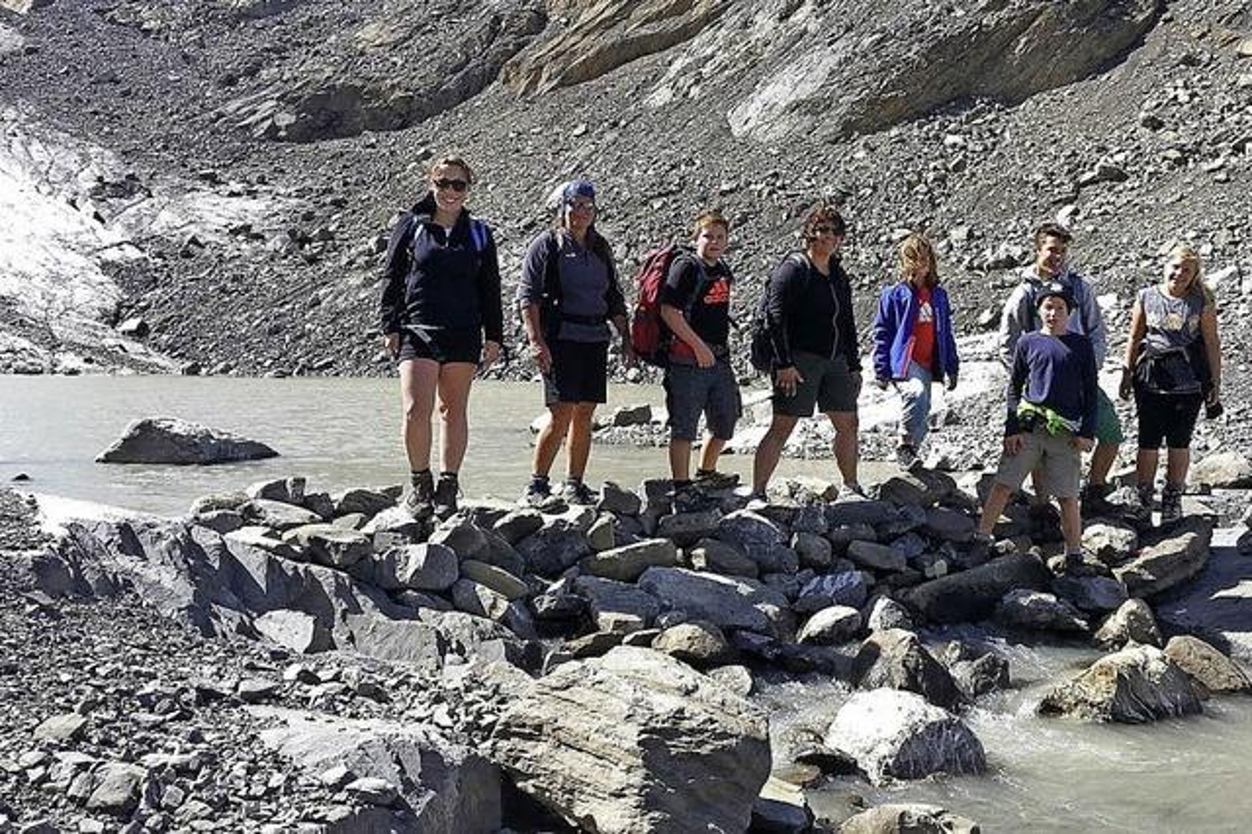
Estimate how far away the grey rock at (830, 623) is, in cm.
735.9
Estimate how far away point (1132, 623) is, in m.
7.49
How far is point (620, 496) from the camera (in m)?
8.09
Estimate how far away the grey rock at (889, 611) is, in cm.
753.1
